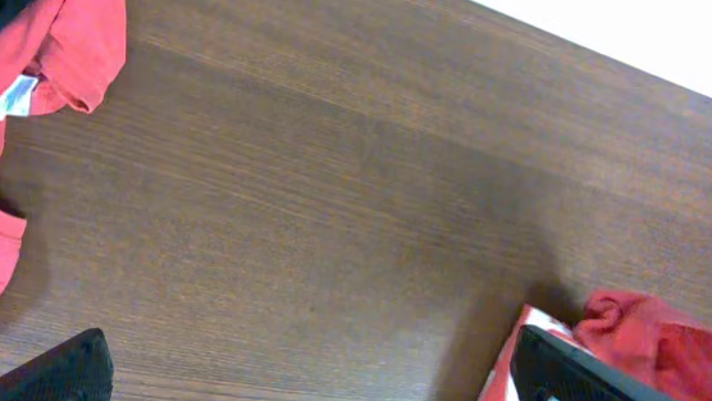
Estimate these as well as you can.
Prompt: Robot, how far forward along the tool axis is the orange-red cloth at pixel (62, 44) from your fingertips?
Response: 234 mm

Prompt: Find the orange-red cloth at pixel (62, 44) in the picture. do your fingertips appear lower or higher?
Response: lower

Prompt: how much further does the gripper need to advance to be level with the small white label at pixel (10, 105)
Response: 225 mm

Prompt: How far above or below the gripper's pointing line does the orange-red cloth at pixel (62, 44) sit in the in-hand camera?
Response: up: 45 mm

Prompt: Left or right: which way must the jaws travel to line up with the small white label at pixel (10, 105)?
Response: left

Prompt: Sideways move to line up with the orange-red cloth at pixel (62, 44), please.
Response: left: 175 mm

